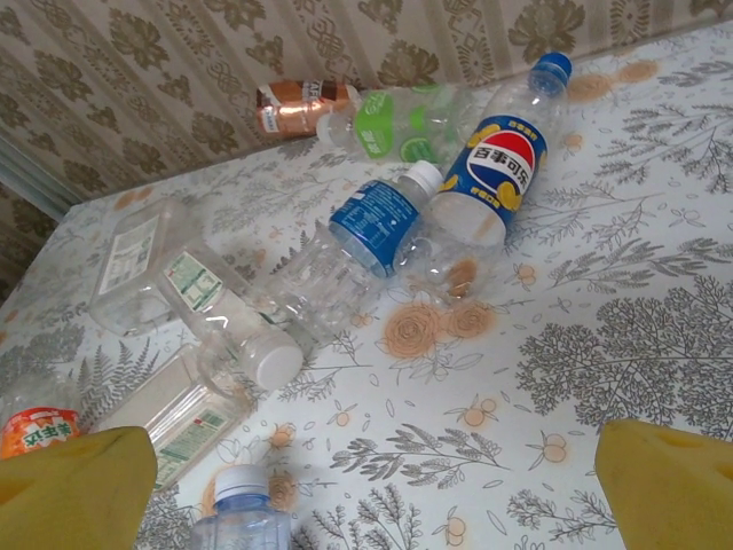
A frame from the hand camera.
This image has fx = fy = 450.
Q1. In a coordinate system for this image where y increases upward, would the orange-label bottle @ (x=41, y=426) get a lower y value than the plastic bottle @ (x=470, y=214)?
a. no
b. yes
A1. b

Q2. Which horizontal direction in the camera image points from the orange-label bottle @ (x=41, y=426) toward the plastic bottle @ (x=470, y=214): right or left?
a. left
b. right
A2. b

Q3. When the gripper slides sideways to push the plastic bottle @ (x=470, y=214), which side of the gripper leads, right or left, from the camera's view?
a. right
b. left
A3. a

